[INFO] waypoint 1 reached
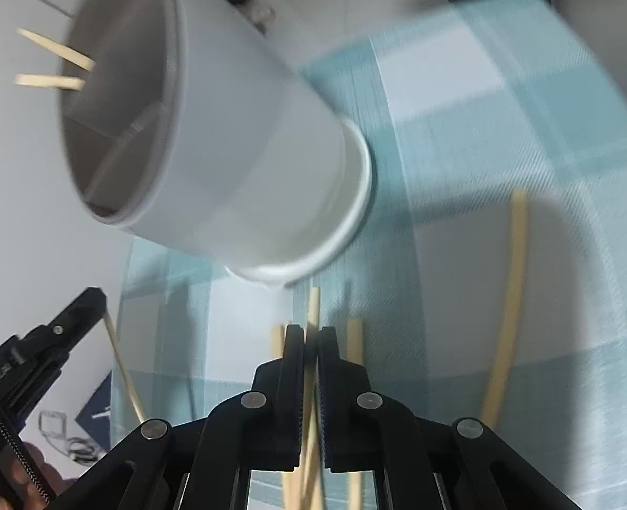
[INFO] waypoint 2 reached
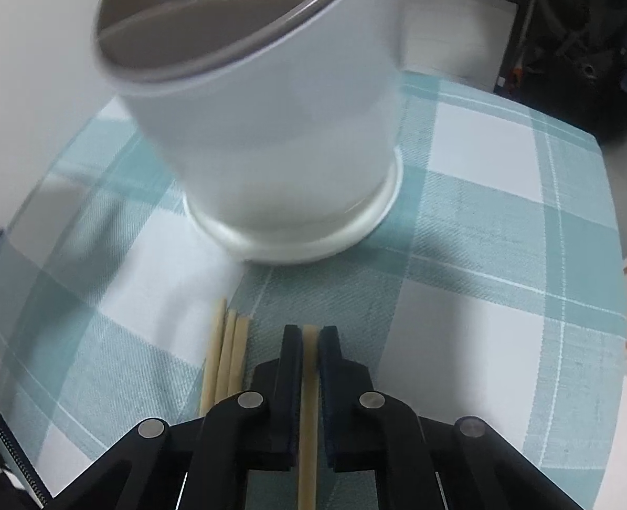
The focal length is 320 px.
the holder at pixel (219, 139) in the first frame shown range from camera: 9.9 centimeters
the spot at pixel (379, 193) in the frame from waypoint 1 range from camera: 16.4 centimeters
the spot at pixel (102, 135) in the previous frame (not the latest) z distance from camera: 14.1 centimeters
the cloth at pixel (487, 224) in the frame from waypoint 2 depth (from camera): 14.9 centimeters
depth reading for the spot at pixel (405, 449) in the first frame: 5.9 centimeters
